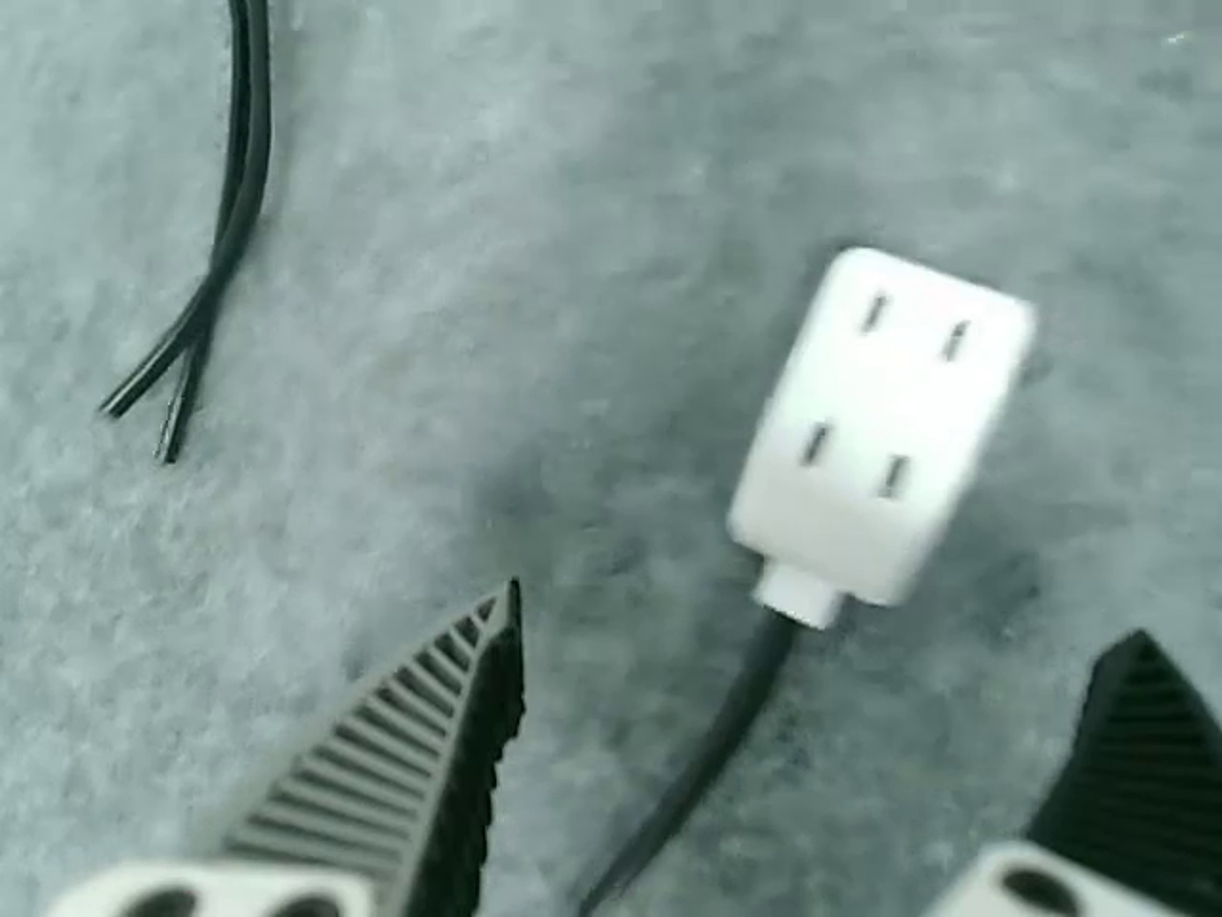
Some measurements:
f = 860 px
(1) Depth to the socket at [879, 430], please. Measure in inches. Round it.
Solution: 5 in.
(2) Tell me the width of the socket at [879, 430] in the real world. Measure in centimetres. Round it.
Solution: 3 cm.
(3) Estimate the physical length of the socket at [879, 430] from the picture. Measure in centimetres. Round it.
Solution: 6 cm.
